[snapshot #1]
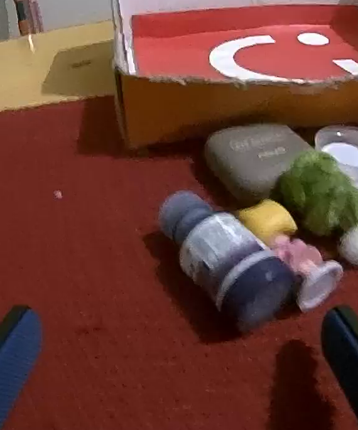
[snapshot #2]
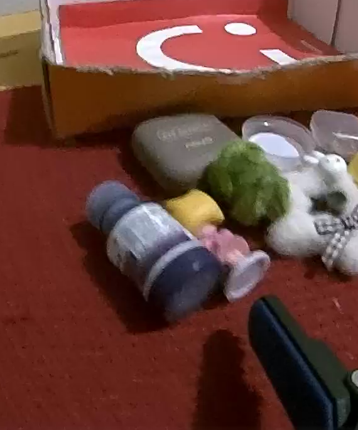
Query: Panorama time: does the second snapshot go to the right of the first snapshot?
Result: yes
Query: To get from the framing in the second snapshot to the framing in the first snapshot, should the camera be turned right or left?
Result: left
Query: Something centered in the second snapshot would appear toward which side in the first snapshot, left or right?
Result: right
